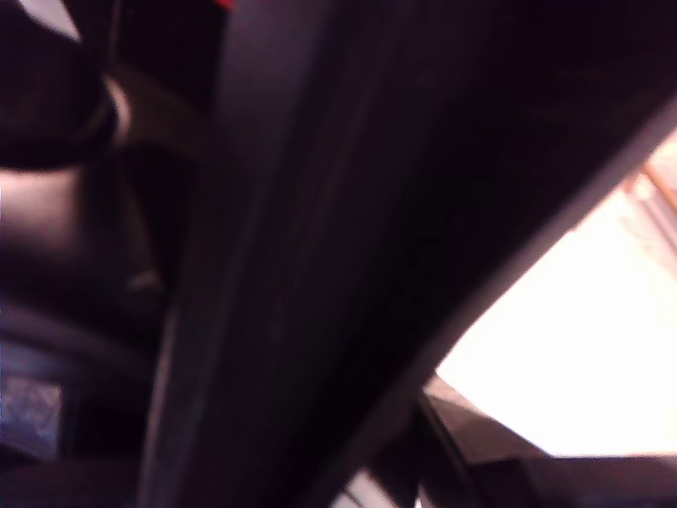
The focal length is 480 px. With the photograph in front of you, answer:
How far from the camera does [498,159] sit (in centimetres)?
5.0

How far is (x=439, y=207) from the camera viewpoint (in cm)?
5.2

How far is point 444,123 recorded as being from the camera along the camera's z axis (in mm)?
51

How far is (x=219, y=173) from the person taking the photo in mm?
50

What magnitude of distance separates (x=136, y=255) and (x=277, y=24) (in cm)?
3.2

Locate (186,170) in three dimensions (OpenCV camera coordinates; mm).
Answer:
(-20, -12, 59)

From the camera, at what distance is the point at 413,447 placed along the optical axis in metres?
0.078

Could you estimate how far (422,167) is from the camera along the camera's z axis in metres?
0.052

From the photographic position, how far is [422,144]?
0.052 metres

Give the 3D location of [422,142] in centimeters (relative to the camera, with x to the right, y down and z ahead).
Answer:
(0.8, -1.3, 5.2)

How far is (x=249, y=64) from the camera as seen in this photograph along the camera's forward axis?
48 millimetres

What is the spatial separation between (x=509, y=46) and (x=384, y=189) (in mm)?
19

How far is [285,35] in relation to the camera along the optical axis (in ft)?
0.155

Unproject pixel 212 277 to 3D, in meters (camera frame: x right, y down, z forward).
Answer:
(-0.015, 0.001, 0.051)
